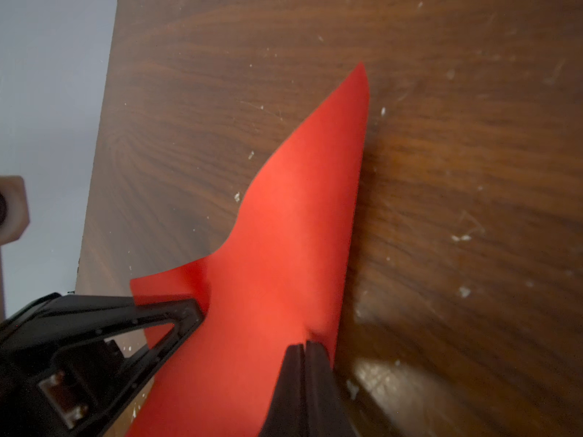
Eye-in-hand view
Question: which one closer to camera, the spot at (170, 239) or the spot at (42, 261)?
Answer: spot at (170, 239)

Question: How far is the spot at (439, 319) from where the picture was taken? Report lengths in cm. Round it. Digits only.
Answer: 7

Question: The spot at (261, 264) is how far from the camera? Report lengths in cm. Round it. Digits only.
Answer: 11

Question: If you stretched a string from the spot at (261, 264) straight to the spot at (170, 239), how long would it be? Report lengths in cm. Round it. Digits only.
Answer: 12

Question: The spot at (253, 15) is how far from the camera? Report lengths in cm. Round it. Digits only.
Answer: 15

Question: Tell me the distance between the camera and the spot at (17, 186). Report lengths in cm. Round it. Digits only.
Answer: 13

